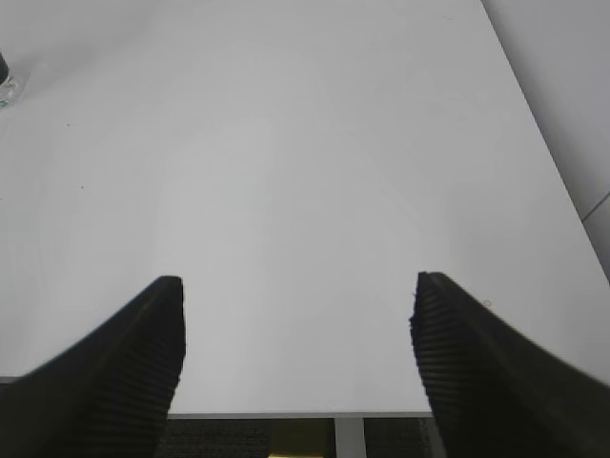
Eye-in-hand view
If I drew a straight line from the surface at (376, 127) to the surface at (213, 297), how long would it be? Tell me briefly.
About 9.9 in apart.
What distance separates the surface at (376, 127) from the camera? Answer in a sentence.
Its depth is about 19.6 in.
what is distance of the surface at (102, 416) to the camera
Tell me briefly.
Roughly 2.9 in.
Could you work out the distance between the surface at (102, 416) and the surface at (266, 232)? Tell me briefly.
Just about 13.1 in.
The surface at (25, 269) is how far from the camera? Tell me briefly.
Depth: 14.3 in.
